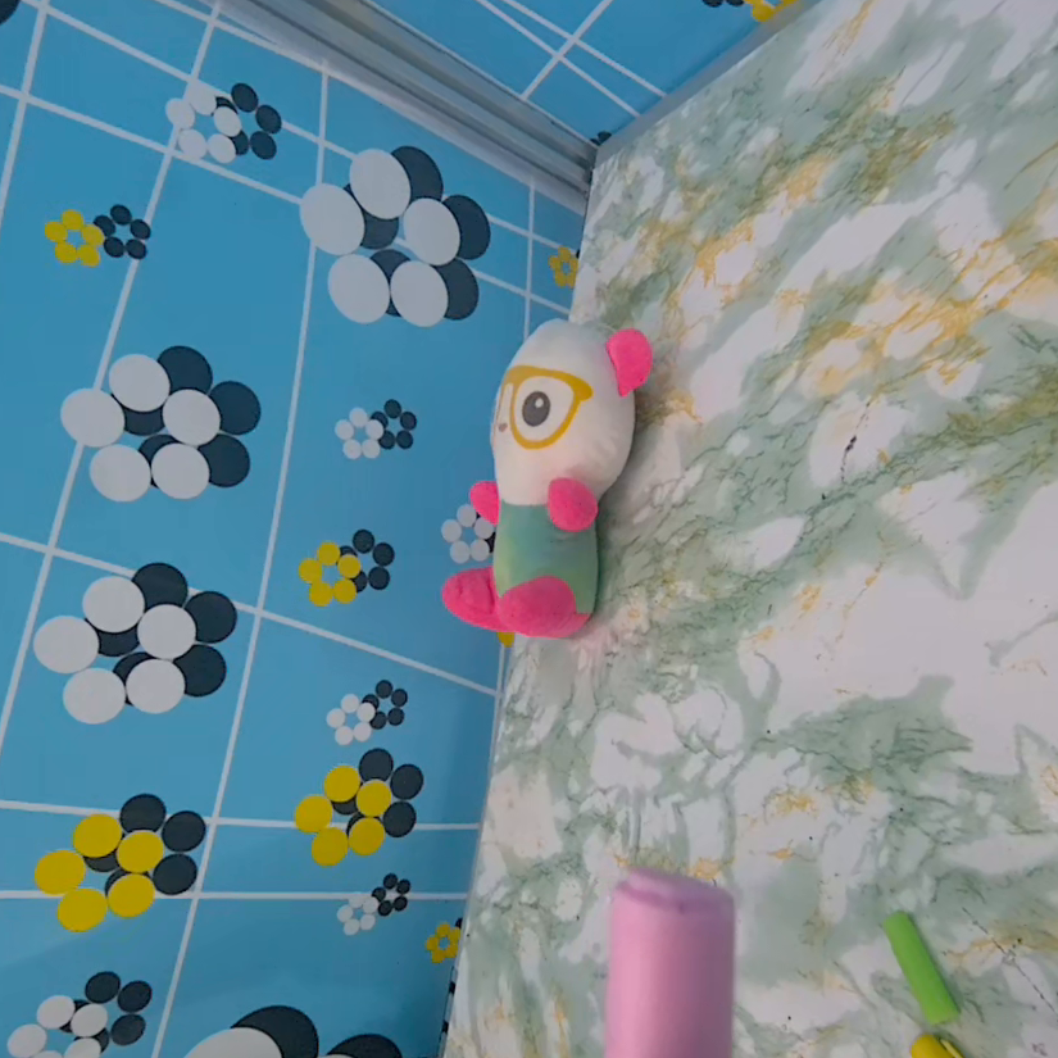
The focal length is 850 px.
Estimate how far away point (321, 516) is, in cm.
65.2
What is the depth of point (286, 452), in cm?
63.5
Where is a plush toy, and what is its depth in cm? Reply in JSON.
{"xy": [566, 414], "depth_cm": 51.8}
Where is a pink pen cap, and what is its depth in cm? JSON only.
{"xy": [668, 980], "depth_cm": 8.4}
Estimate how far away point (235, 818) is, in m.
0.630
